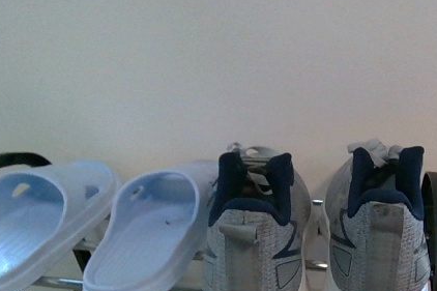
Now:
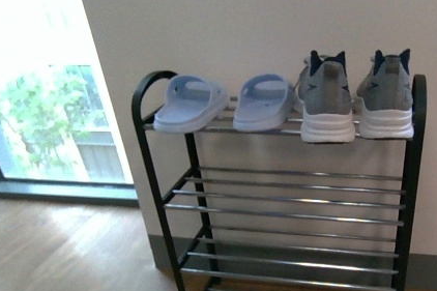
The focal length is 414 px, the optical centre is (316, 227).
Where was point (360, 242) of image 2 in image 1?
hidden
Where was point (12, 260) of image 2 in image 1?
hidden
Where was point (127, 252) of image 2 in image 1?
hidden
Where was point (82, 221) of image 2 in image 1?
hidden
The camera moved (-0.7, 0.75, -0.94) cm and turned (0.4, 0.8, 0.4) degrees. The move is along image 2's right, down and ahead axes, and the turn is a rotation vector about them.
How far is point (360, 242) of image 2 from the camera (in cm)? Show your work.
Same point in image 1: hidden, so can't triangulate
Depth ≈ 101.5 cm
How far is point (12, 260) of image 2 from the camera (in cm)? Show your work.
Same point in image 1: hidden, so can't triangulate
Depth ≈ 122.0 cm
